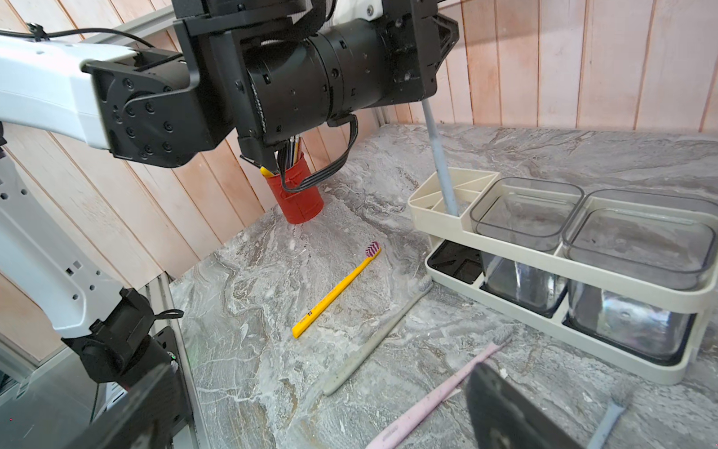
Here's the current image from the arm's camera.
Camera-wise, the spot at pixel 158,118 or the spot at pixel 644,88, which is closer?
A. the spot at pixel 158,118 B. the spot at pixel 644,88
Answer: A.
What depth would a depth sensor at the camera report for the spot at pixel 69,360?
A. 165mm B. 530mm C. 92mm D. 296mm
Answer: B.
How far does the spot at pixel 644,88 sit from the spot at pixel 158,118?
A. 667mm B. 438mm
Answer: A.
